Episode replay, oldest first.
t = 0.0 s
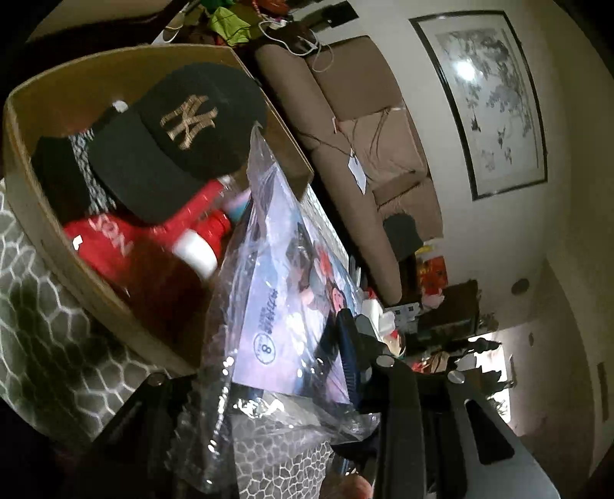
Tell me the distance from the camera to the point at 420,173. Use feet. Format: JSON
{"result_ft": 5.2}

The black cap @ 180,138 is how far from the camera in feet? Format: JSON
{"result_ft": 0.6}

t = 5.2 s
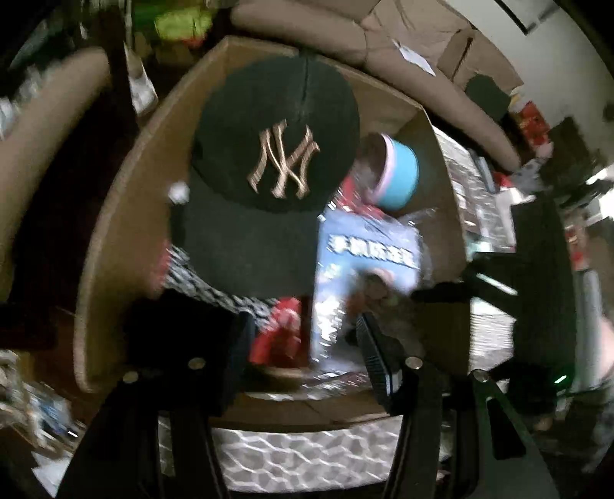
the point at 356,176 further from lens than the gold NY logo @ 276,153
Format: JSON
{"result": true}

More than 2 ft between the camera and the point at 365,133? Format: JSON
{"result": false}

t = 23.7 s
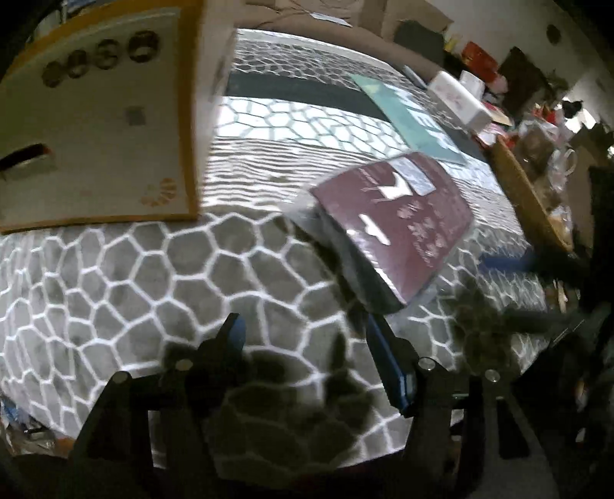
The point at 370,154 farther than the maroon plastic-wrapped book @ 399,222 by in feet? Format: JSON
{"result_ft": 0.3}

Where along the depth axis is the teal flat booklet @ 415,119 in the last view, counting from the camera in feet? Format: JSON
{"result_ft": 1.1}

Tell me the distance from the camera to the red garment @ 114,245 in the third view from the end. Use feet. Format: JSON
{"result_ft": 0.5}

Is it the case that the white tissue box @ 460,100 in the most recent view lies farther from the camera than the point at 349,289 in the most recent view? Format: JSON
{"result": true}

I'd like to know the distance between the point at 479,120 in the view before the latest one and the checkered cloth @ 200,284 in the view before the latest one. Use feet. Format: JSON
{"result_ft": 4.9}

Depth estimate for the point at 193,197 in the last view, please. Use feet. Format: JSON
{"result_ft": 0.4}

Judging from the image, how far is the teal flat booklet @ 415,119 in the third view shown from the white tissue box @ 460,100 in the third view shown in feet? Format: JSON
{"result_ft": 0.7}

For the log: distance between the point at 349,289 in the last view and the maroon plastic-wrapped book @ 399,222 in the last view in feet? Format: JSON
{"result_ft": 0.2}

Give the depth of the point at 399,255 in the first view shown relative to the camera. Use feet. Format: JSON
{"result_ft": 6.0}

